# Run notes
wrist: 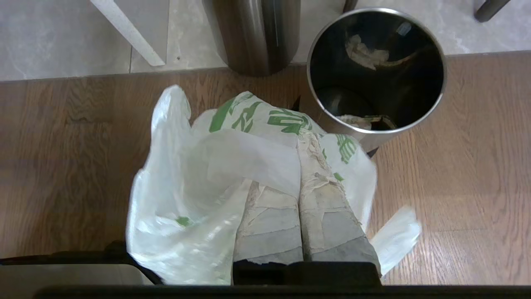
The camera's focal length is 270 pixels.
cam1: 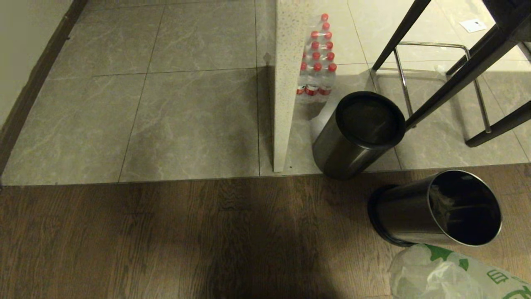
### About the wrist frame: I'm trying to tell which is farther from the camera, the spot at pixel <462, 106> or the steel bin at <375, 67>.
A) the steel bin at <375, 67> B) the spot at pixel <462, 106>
B) the spot at pixel <462, 106>

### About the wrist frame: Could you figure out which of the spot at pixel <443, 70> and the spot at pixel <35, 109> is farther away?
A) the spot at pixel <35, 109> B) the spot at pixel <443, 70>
A) the spot at pixel <35, 109>

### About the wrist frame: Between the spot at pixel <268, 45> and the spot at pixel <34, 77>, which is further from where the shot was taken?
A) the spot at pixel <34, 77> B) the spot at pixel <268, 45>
A) the spot at pixel <34, 77>

